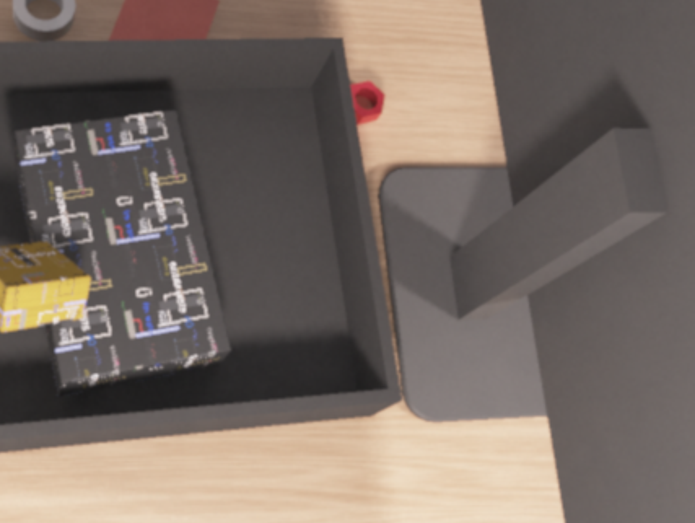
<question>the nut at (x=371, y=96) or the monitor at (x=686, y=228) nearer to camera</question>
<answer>The monitor.</answer>
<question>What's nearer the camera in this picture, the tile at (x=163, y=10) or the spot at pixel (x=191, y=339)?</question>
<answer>The spot at pixel (x=191, y=339).</answer>
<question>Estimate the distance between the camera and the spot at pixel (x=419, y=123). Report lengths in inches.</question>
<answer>Roughly 37.9 in.</answer>
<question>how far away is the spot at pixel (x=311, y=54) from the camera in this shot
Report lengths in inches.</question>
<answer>Roughly 34.6 in.</answer>
